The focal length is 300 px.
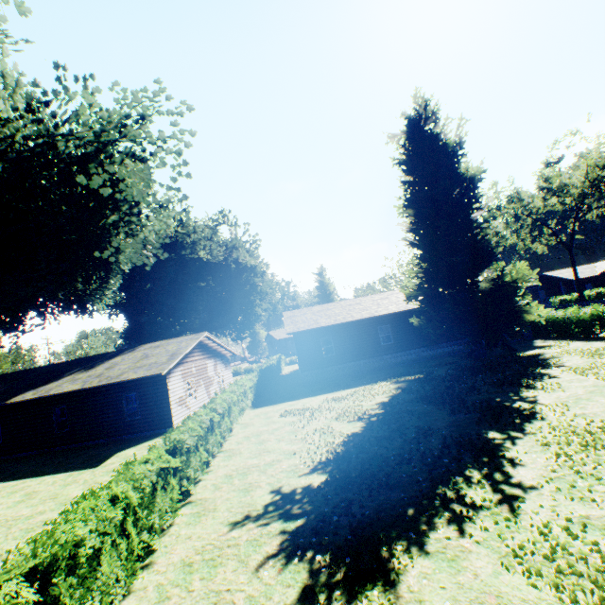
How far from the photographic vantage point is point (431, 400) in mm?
14031

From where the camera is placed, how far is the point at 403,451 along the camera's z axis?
9344mm

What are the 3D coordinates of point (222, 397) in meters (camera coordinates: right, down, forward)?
(-4.09, 4.87, 15.49)

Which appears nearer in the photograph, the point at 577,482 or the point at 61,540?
the point at 61,540

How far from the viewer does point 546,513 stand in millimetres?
5594

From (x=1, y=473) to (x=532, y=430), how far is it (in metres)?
24.9

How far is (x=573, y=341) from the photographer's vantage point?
21.1 m

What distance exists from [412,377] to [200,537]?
16020mm

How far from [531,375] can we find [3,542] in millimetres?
20938

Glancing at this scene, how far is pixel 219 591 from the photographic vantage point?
5.30 m

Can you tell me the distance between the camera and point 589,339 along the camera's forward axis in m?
20.7

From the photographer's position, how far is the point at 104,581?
4863 mm

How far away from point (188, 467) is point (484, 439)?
8930 mm

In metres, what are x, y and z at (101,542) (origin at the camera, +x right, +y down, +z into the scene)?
(-3.43, 4.09, 5.17)

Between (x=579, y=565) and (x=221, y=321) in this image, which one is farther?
(x=221, y=321)

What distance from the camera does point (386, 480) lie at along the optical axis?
7750 mm

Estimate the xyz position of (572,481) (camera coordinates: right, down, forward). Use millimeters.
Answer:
(5667, 3761, 6352)

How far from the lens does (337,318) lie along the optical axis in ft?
83.8

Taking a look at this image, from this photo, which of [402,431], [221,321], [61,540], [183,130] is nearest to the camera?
[61,540]

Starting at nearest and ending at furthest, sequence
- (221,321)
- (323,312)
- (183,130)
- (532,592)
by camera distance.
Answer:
(532,592), (183,130), (323,312), (221,321)

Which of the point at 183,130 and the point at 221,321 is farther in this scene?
the point at 221,321

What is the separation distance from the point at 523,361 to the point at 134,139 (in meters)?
23.4

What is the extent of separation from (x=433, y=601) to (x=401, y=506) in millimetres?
2351
